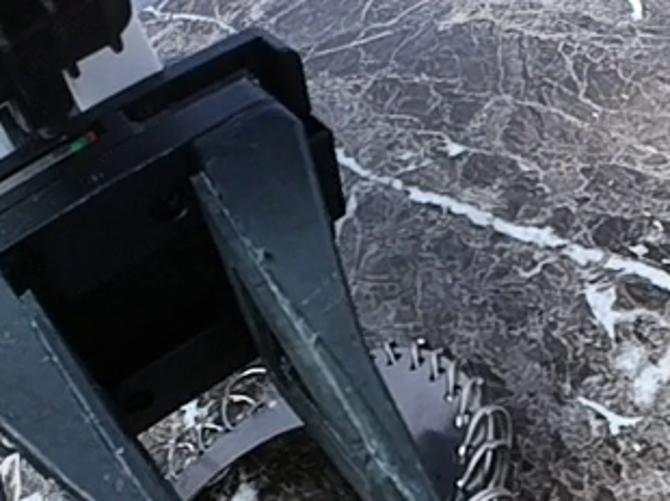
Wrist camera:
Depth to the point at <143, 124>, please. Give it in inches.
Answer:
Approx. 5.6 in
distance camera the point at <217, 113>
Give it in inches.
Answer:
Approx. 5.2 in
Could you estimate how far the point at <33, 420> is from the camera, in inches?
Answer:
Approx. 4.1 in
